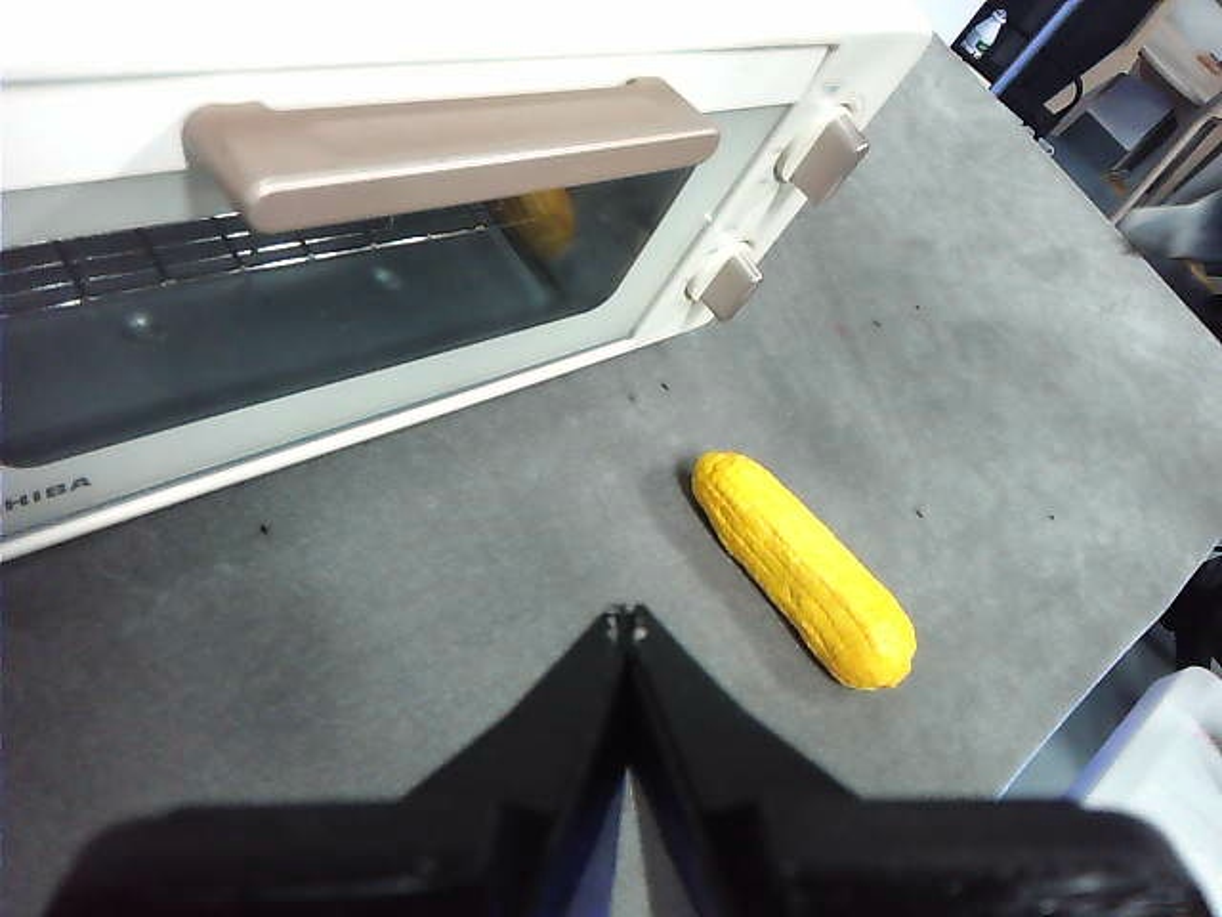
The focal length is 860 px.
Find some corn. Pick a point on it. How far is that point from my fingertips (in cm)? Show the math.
Where the fingertips would meet: pixel (632, 667), depth ≈ 12.3 cm
Corn: pixel (802, 566), depth ≈ 39.5 cm
Ahead = object depth − fingertip depth = 39.5 − 12.3 = 27.2 cm
Right of the fingertips ≈ 8.0 cm
Down from the fingertips ≈ 1.9 cm
Distance = √(ahead² + right² + down²) = √(27.2² + 8.0² + 1.9²) = 28.4 cm
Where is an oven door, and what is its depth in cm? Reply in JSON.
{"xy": [325, 306], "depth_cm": 32.3}
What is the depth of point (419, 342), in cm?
31.9
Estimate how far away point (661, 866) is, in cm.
9.6
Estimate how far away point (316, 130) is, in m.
0.18
